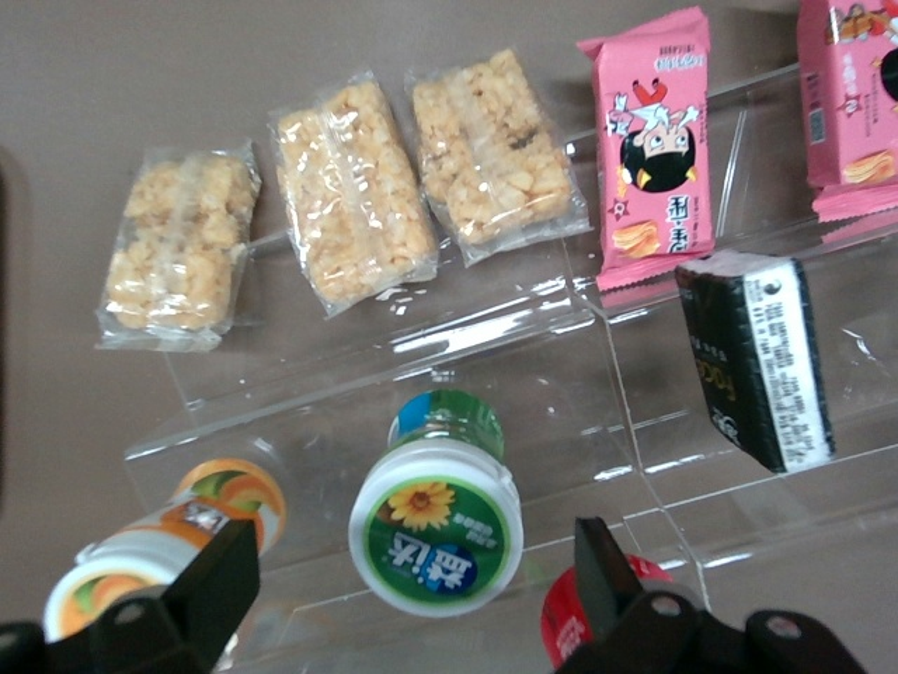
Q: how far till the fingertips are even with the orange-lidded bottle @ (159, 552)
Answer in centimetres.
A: 1.7 cm.
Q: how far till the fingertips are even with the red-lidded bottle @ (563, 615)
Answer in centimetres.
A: 1.3 cm.
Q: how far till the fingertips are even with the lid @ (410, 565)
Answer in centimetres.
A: 1.0 cm.
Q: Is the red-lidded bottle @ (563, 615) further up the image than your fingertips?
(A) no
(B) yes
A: (A) no
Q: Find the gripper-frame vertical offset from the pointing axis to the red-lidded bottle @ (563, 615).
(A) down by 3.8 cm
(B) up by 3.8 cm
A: (A) down by 3.8 cm
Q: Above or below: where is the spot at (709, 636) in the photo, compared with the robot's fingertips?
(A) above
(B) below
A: (B) below
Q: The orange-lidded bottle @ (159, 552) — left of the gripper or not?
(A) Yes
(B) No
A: (A) Yes
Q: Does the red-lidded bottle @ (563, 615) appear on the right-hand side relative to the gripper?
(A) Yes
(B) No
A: (A) Yes
